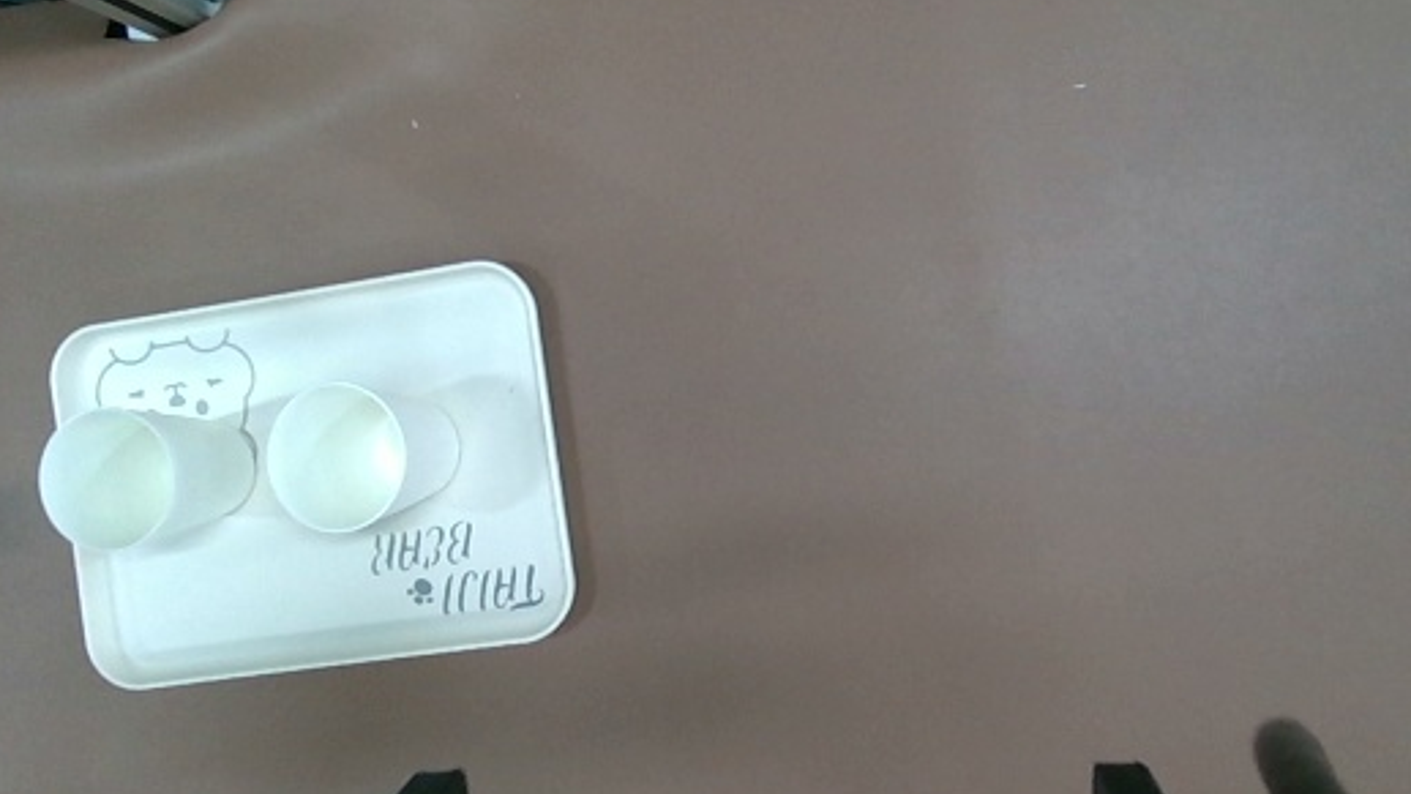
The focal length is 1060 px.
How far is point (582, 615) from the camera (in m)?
0.609
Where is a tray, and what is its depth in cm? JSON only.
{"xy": [252, 596], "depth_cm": 62.8}
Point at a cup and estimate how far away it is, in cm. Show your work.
Pixel: (356, 454)
Edge pixels: (362, 388), (362, 527)
Span in pixels = 527 − 388 = 139 px
Actual span ≈ 7.5 cm
Depth = focal length × actual span / span in pixels = 1060 × 7.5 / 139 = 57.2 cm
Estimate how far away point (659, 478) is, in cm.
60.3
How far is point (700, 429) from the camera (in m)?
0.601
